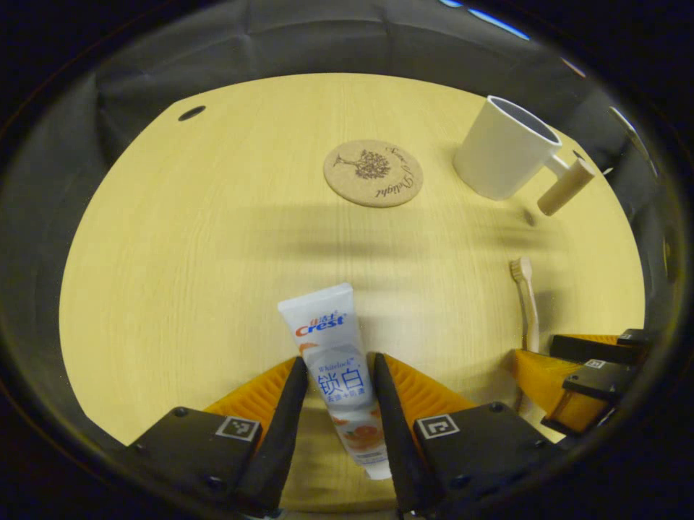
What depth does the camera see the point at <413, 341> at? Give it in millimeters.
I'd estimate 151mm.
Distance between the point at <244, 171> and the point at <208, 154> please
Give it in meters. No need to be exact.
I get 0.08m.
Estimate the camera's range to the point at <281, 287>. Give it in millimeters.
Maybe 161mm.
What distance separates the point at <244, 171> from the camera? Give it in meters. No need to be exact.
0.20m, roughly.
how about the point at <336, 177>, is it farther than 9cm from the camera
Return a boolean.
true
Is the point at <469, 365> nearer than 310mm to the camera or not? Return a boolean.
true
